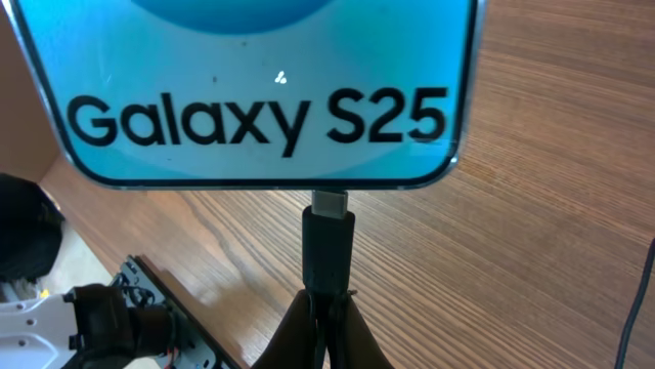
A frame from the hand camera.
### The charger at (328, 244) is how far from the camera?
Close to 0.082 m.

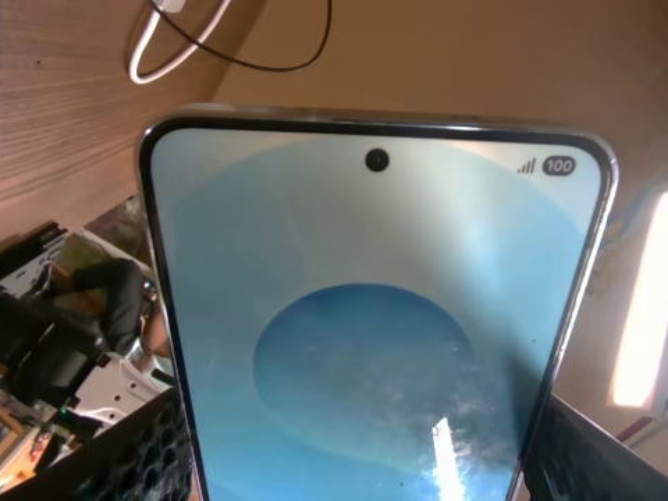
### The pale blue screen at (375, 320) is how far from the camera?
Close to 0.081 m.

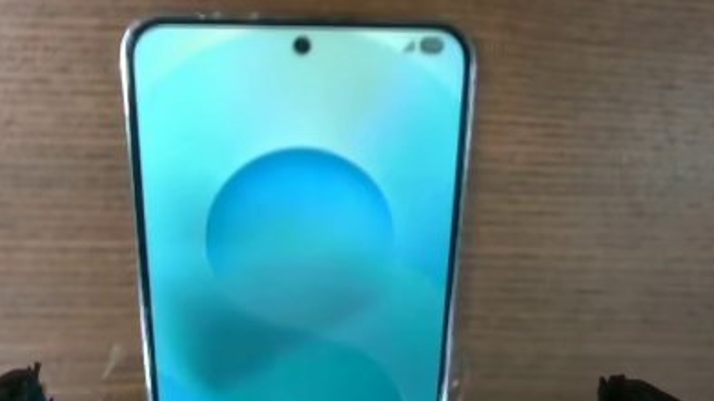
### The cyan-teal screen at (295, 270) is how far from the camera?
Close to 0.130 m.

